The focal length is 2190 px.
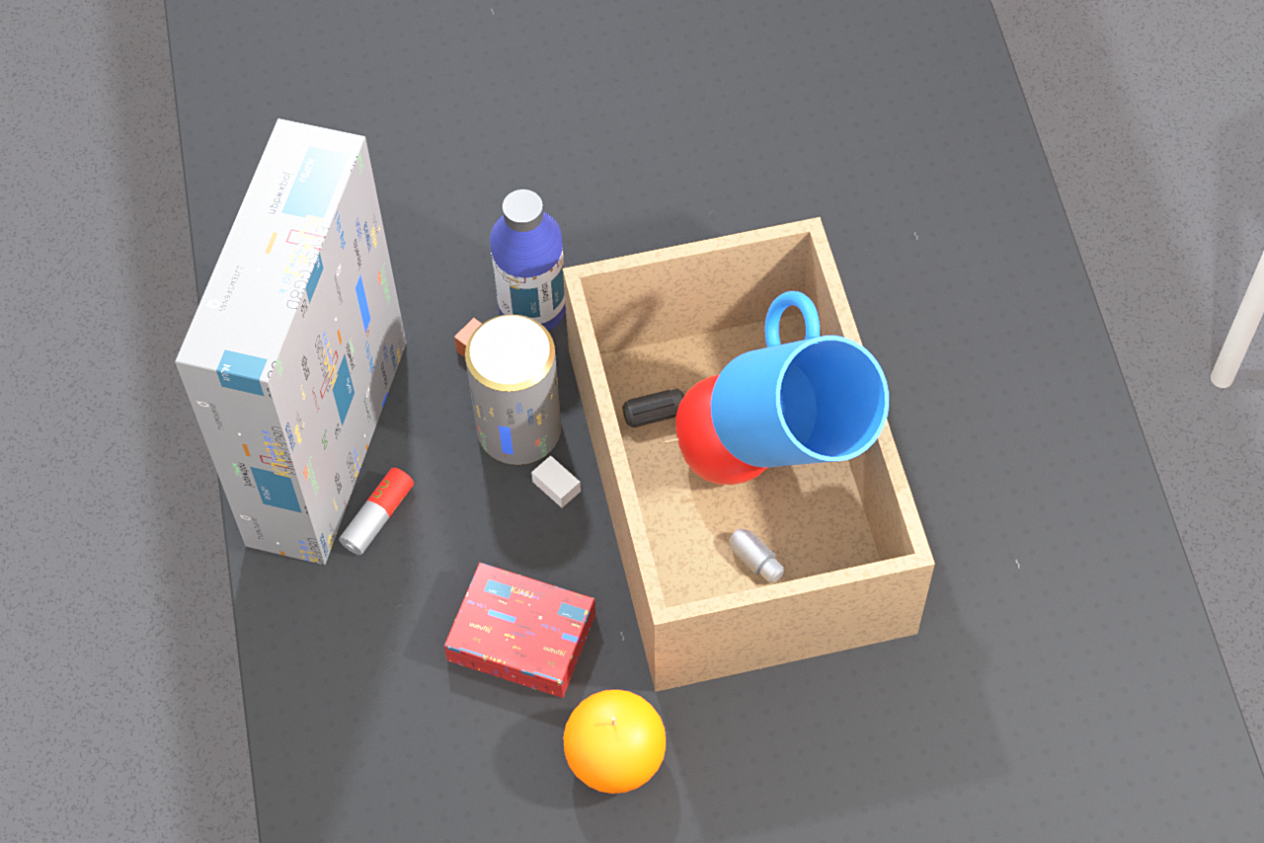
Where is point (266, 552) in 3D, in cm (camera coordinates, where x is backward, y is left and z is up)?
(-166.6, 27.8, -10.0)

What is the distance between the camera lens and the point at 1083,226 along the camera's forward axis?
286.5 cm

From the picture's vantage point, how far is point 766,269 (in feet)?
5.551

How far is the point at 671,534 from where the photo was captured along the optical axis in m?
1.665

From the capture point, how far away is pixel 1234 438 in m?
2.707

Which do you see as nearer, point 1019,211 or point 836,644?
point 836,644

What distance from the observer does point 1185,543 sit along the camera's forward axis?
8.655 feet

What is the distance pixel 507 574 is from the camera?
162.2cm

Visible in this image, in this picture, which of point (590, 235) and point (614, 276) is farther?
point (590, 235)

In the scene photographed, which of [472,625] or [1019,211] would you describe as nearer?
[472,625]

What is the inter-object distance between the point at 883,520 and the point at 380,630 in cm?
38.2

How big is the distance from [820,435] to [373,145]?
49.2 cm

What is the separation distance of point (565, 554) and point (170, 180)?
144.4cm

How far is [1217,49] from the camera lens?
3004mm

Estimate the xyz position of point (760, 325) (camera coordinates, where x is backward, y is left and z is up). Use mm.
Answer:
(-1756, -103, 77)

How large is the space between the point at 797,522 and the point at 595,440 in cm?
16.6

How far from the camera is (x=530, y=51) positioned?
189.8 centimetres
